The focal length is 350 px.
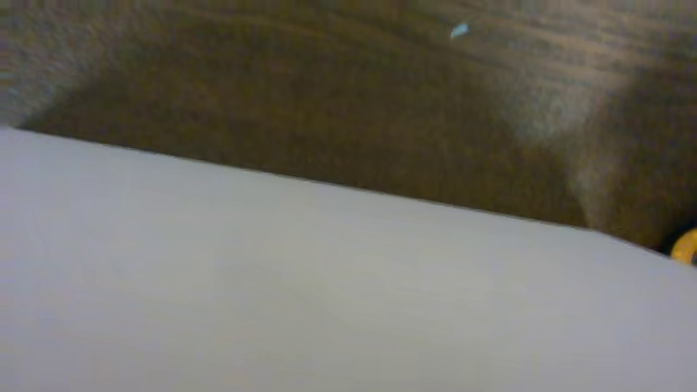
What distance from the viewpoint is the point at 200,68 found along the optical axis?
102 mm

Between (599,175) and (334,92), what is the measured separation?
0.094 m

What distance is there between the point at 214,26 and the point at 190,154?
0.122 feet

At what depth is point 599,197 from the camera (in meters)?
0.120

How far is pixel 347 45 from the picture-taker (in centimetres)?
10.4

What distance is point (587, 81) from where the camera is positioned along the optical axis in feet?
0.370

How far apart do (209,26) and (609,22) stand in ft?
0.401

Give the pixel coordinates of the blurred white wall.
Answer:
(326, 294)

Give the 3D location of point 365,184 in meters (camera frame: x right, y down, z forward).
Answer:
(0.006, -0.003, 0.112)

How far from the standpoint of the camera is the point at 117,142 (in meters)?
0.103

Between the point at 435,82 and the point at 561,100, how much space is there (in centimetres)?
4.3

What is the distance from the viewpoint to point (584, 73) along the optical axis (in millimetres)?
112

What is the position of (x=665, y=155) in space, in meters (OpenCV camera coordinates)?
(0.110, -0.014, 0.120)

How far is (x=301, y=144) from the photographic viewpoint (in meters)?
0.108

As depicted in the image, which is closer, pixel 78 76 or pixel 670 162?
pixel 78 76

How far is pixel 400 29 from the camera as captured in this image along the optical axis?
105mm
